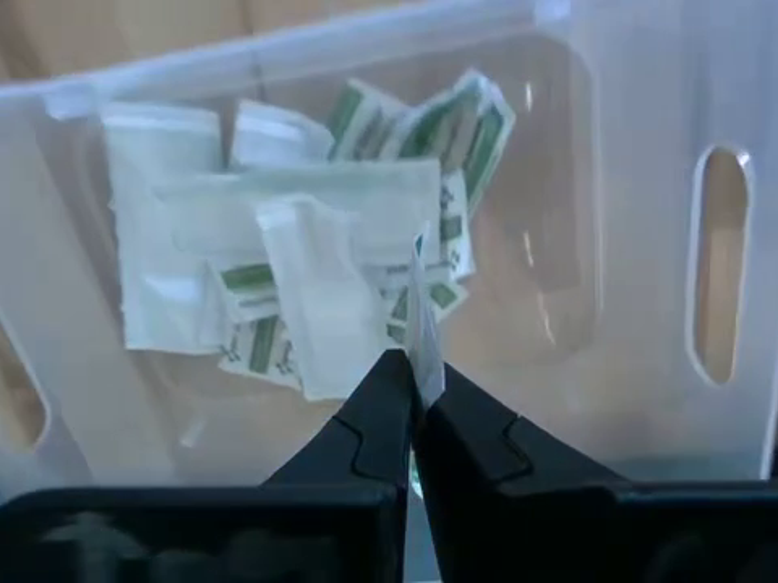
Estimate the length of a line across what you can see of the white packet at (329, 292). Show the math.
Real size ≈ 3.0 cm
Edges: (281, 306), (367, 282)
Size in pixels = √((367 − 281)² + (306 − 282)²) = 89 px
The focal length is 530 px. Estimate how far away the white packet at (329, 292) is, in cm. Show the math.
Distance = focal length × real size ÷ size in pixels = 530 × 3.0 ÷ 89 = 17.9 cm
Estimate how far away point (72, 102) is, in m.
0.17
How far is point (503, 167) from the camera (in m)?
0.17
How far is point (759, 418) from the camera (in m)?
0.20
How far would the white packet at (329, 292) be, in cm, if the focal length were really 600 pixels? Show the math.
Distance = focal length × real size ÷ size in pixels = 600 × 3.0 ÷ 89 = 20.2 cm
